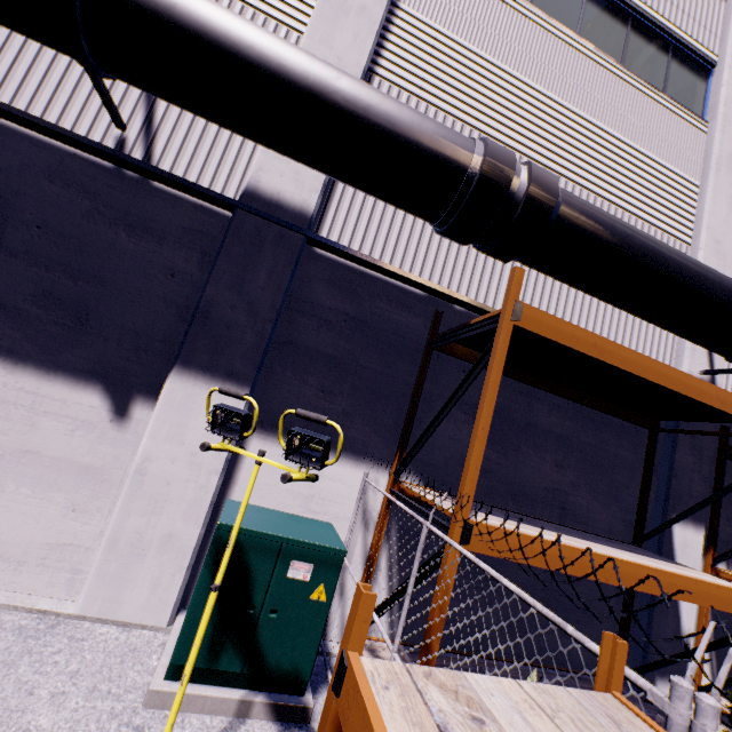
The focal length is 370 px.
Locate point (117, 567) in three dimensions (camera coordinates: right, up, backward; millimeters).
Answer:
(-2740, -2223, -4031)

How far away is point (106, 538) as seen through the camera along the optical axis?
13.2 ft

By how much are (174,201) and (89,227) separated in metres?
1.03

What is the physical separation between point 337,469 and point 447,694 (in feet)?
13.3

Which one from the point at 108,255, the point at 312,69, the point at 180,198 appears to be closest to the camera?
the point at 312,69

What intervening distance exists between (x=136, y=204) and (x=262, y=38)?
244cm

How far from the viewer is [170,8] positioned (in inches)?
134

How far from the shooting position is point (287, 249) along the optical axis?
16.0 ft

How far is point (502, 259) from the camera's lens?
16.1ft

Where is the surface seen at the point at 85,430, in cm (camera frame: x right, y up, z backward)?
(-326, -75, -425)

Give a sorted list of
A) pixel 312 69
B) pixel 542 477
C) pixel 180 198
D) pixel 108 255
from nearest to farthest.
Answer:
pixel 312 69 < pixel 108 255 < pixel 180 198 < pixel 542 477

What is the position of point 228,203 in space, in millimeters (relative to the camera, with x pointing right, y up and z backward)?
(-1770, 2093, -4699)

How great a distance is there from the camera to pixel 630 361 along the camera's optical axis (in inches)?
160

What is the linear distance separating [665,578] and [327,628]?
3.96 m

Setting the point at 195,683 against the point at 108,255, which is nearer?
the point at 195,683

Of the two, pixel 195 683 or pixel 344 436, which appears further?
pixel 344 436

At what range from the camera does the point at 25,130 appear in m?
4.38

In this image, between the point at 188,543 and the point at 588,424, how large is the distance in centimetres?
624

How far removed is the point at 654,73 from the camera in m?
7.70

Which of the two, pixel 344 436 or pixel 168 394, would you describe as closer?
pixel 168 394

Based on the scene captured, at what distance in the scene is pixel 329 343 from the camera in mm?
5133

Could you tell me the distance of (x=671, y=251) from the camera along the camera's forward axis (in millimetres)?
4969

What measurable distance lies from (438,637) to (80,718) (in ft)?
9.54
